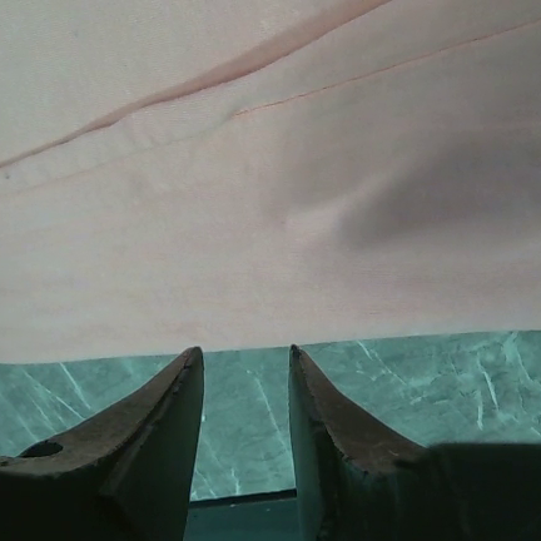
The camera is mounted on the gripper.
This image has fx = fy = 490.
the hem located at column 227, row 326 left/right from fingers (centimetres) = left 1
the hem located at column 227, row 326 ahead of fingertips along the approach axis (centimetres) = 5
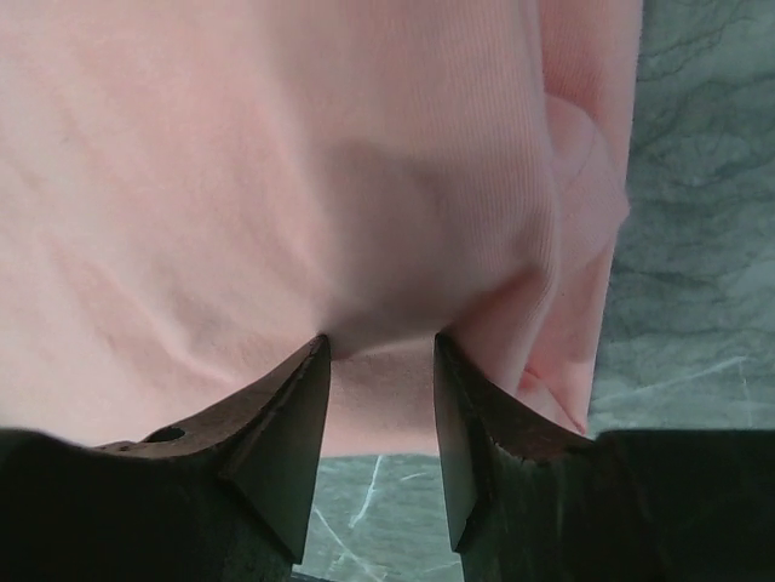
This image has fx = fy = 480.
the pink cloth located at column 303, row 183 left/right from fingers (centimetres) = left 2
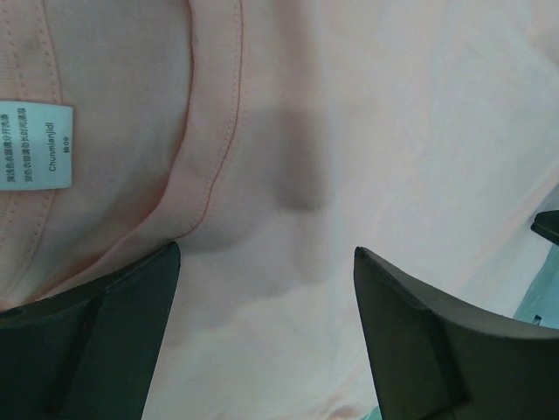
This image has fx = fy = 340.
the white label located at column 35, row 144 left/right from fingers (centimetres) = left 7
